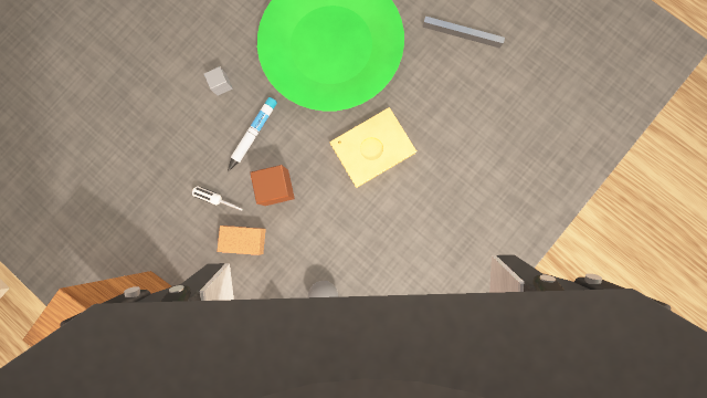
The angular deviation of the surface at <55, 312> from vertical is 90°.
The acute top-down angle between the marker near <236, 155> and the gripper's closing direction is 57°.
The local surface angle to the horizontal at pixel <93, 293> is 90°.
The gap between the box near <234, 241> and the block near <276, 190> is 3.1 cm.
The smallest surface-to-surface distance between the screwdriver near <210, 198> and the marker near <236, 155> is 3.4 cm.
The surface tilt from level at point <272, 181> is 0°.
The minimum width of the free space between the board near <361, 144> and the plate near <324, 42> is 2.3 cm.
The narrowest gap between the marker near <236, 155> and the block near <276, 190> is 3.4 cm.
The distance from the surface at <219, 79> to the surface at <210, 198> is 16.6 cm.
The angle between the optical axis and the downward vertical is 6°.
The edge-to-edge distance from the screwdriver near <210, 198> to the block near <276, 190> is 2.9 cm.
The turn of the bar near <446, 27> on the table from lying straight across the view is 17°.
